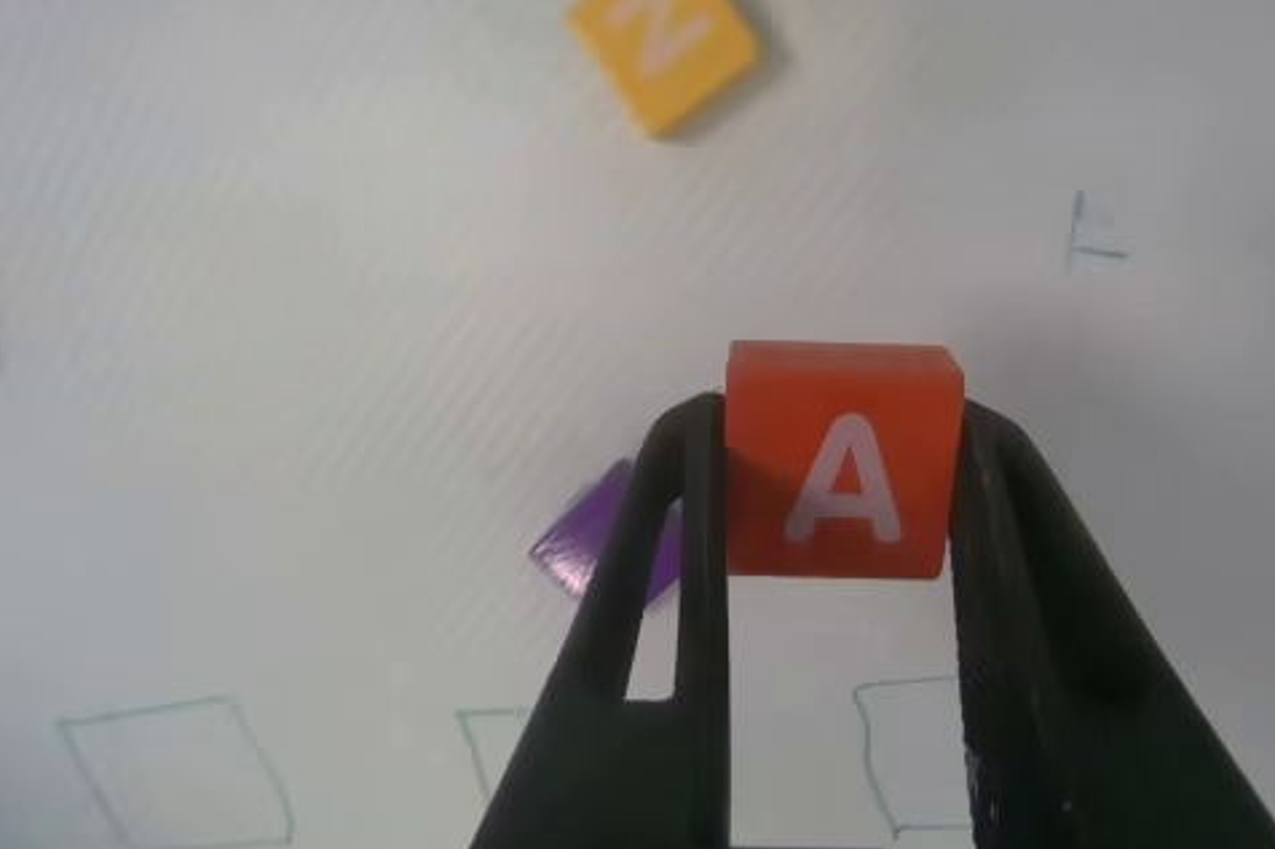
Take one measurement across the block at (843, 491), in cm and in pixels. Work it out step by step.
True size ≈ 3.2 cm
Edge pixels: (841, 578), (847, 345)
Apparent size = √((847 − 841)² + (578 − 345)²) = 233 px
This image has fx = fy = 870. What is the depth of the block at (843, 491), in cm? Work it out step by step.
Distance = focal length × true size / apparent size = 870 × 3.2 / 233 = 11.9 cm
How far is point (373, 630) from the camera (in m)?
0.238
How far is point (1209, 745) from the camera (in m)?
0.074
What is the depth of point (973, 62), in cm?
18.8
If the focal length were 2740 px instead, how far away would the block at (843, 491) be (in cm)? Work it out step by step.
Distance = focal length × true size / apparent size = 2740 × 3.2 / 233 = 37.6 cm
